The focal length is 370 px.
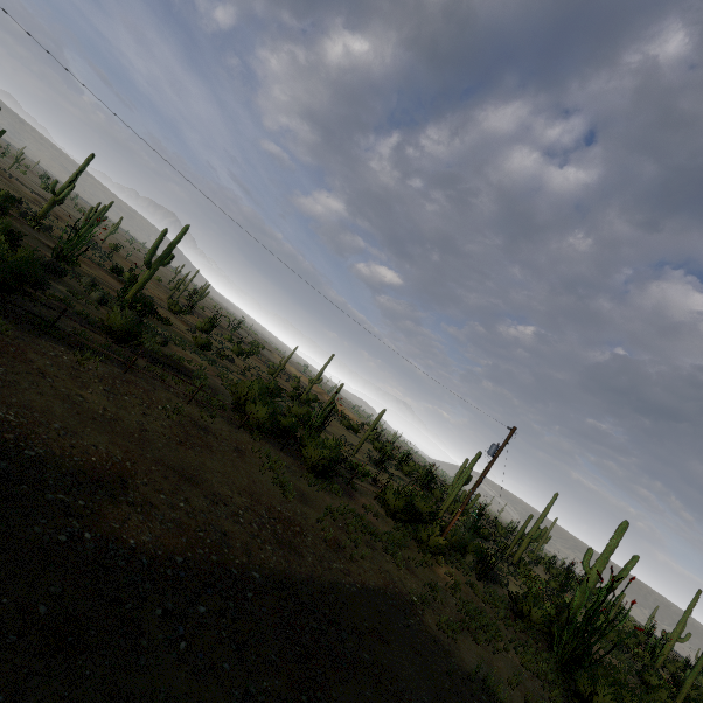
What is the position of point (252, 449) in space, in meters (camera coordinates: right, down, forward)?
(-3.85, 3.84, 14.74)

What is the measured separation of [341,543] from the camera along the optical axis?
42.3ft

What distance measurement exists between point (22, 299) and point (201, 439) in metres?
8.56

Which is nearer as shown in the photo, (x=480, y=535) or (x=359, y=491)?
(x=359, y=491)

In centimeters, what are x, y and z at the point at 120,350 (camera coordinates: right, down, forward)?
(-865, 0, 1425)

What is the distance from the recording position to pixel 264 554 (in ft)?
29.0

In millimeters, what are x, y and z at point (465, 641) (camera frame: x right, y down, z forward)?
(3852, 9790, 12487)

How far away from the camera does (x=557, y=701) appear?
41.1 ft

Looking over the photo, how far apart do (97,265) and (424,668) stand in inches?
2092

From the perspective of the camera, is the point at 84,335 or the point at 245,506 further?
the point at 84,335

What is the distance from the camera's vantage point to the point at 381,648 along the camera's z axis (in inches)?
334

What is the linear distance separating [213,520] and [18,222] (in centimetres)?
4128

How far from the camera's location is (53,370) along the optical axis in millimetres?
9981

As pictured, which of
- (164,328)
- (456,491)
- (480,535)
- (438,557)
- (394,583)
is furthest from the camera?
(480,535)

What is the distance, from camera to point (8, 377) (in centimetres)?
814

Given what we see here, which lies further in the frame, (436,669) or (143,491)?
(436,669)

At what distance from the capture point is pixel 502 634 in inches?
627

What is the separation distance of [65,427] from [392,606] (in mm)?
9887

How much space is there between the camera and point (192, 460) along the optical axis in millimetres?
10769

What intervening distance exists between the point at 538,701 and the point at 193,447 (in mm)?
13895

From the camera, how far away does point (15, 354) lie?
31.1ft

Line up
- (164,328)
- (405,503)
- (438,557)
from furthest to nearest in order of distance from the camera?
(164,328) > (405,503) > (438,557)

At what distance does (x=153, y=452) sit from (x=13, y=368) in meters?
3.59
